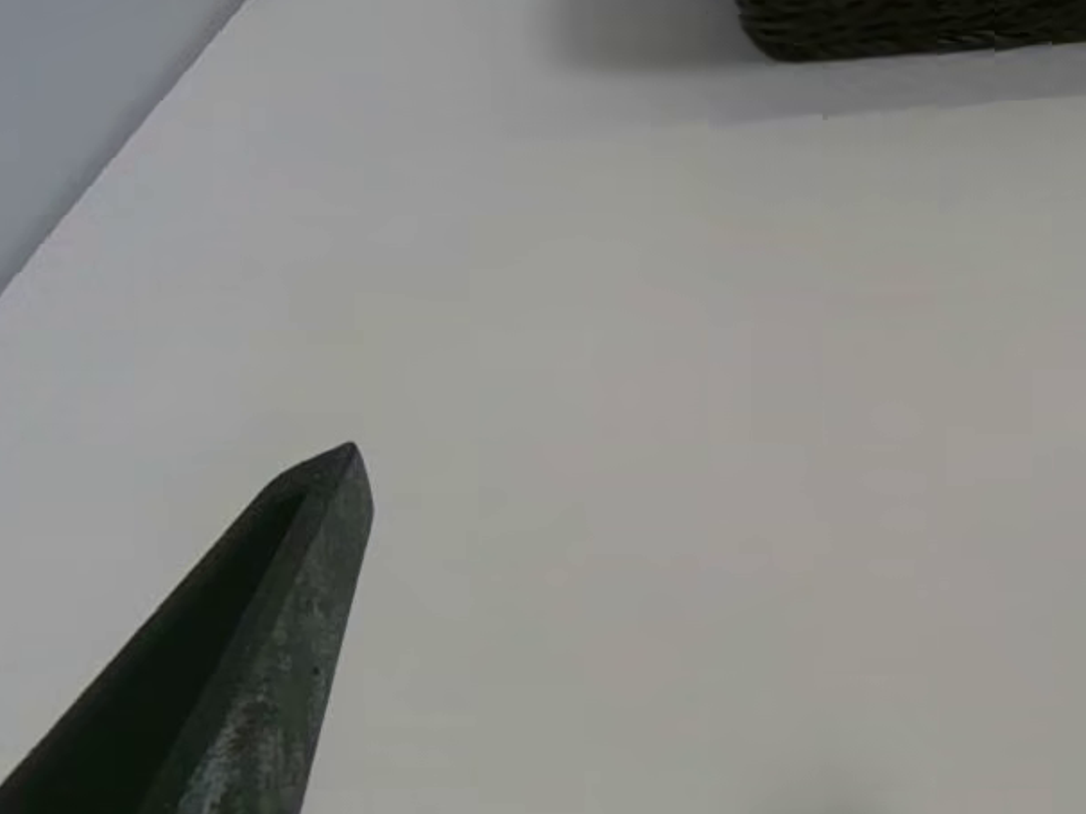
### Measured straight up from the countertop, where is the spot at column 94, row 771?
11.6 cm

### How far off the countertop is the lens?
17.8 cm

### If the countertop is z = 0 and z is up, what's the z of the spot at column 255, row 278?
0.0 cm

